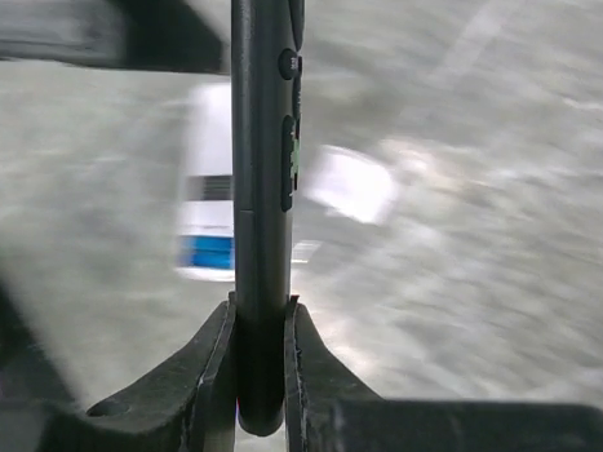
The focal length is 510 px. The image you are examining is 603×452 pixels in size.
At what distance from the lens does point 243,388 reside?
0.401 ft

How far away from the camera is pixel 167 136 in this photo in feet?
1.253

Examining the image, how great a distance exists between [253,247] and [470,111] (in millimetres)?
223

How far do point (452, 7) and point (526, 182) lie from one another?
114 mm

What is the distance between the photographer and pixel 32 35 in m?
0.134

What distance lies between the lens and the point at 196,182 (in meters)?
0.341

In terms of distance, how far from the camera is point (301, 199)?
327mm

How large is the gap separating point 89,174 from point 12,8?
294 millimetres

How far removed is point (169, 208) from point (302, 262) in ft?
0.379

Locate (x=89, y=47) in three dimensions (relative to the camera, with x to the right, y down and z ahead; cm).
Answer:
(-5.6, -4.7, 13.3)

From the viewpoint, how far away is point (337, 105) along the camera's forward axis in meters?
0.327

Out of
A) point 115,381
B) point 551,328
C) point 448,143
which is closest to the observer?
point 551,328

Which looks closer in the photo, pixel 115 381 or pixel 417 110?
pixel 417 110

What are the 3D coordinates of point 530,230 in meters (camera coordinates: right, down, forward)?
(0.119, 0.003, 0.270)

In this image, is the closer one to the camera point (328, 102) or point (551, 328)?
point (551, 328)

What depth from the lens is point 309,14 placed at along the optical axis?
347 millimetres

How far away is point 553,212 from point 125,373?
30.0 centimetres

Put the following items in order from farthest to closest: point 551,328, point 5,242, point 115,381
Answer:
point 5,242, point 115,381, point 551,328

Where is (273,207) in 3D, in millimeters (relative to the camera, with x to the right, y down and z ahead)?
(-6, -4, 106)

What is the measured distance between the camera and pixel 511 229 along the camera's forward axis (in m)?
0.273

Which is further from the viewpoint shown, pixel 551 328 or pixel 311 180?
pixel 311 180

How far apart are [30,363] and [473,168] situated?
0.370 m

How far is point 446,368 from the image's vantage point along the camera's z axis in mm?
275
